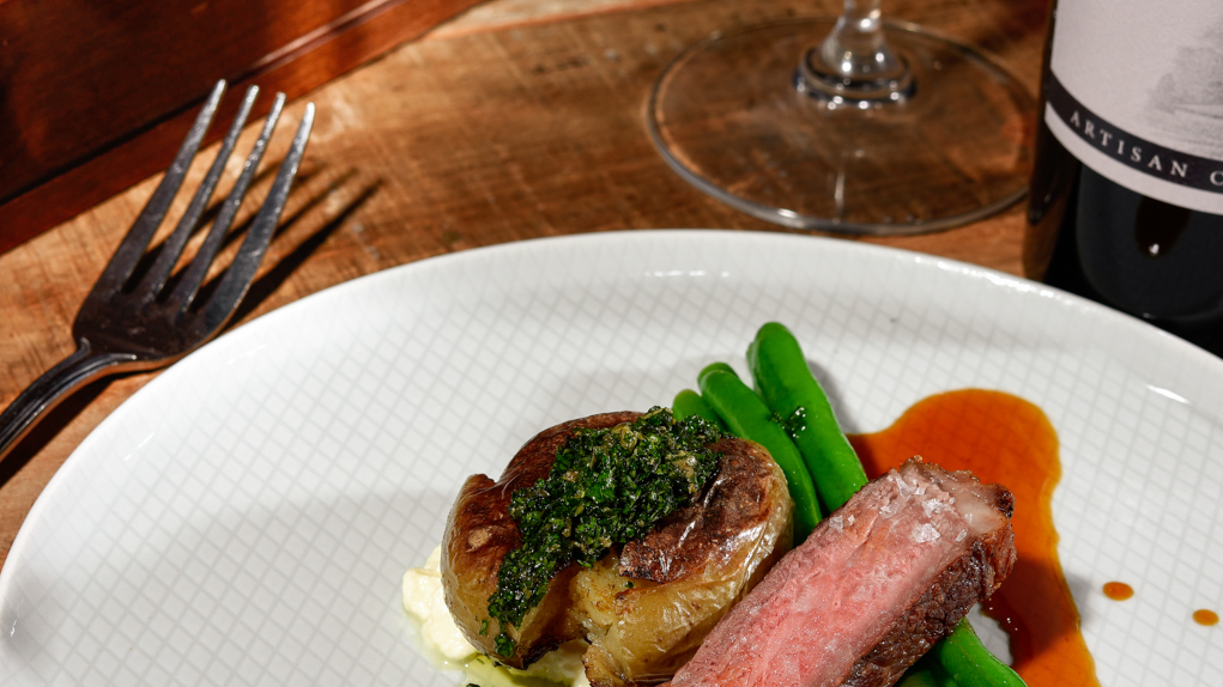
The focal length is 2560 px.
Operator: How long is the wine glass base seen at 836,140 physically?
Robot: about 8.1 centimeters
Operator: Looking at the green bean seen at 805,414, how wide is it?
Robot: about 0.9 centimeters
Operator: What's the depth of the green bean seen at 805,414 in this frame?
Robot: about 43.5 centimeters
